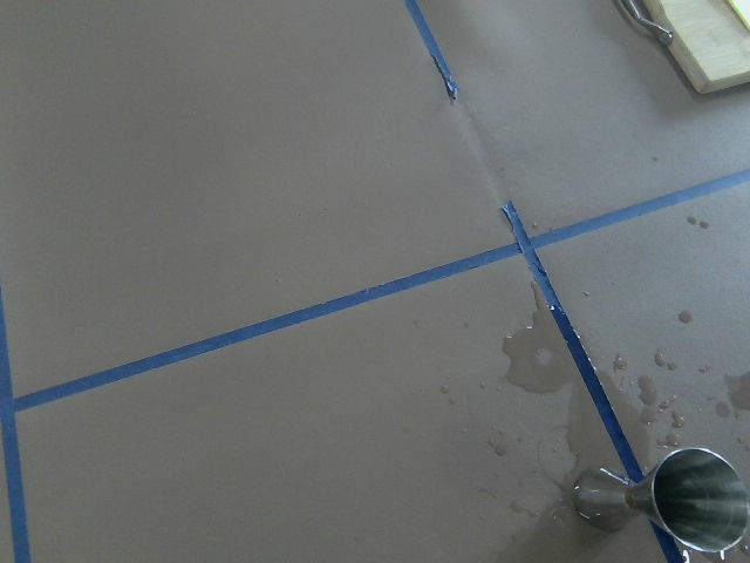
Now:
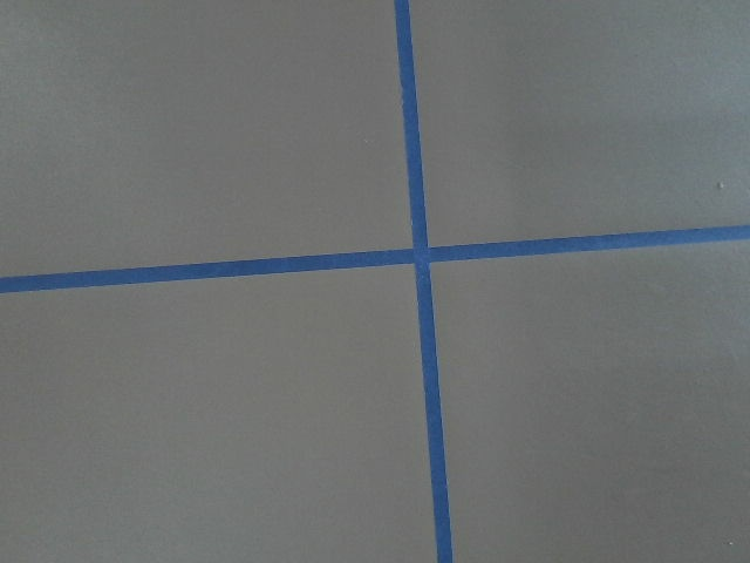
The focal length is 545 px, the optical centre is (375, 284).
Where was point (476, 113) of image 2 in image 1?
[52, 273]
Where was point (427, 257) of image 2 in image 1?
[12, 406]
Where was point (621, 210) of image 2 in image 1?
[191, 323]
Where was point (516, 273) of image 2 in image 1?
[98, 402]
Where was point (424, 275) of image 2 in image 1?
[10, 425]
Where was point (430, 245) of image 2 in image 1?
[15, 395]
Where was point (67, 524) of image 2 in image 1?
out of view
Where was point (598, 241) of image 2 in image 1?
[172, 354]
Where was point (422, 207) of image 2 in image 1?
[6, 363]
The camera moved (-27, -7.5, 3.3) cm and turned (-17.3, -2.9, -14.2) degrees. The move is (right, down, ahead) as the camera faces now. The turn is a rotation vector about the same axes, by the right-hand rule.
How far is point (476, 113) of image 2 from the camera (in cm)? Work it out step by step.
Same point in image 1: (52, 273)
Lens distortion: small
With the camera's turn undone = (52, 273) rotated by (17.3, 2.9, 14.2) degrees = (99, 25)
Shift in x = 99 - 476 = -377 px
Pixels from centre = 99 - 375 = -276 px
Depth = (focal length * move right - pixels from centre * move ahead) / shift = (545 * (-27) - (-276) * 3.3) / (-377) = (-14715 - (-910.8)) / (-377) = -13804.2 / (-377) = 36.6 cm
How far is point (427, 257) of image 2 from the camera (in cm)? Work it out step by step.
Same point in image 1: (12, 406)
Lens distortion: small
With the camera's turn undone = (12, 406) rotated by (17.3, 2.9, 14.2) degrees = (51, 153)
Shift in x = 51 - 427 = -376 px
Pixels from centre = 51 - 375 = -324 px
Depth = (focal length * move right - pixels from centre * move ahead) / shift = (545 * (-27) - (-324) * 3.3) / (-376) = (-14715 - (-1069.2)) / (-376) = -13645.8 / (-376) = 36.3 cm
